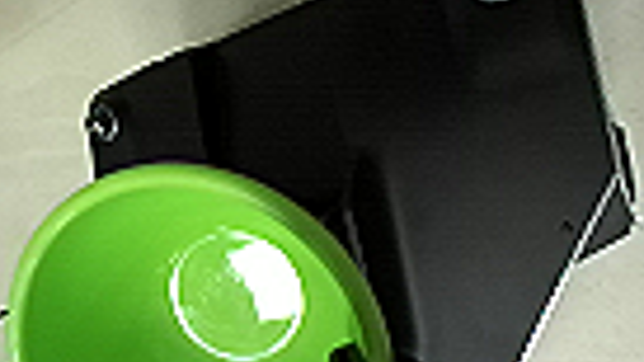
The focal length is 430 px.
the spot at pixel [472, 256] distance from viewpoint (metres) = 0.40
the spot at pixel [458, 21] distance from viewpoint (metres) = 0.39
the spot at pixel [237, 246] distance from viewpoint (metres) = 0.17
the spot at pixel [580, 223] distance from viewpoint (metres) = 0.36
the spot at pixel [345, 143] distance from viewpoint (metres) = 0.44
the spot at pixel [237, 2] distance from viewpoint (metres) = 0.80
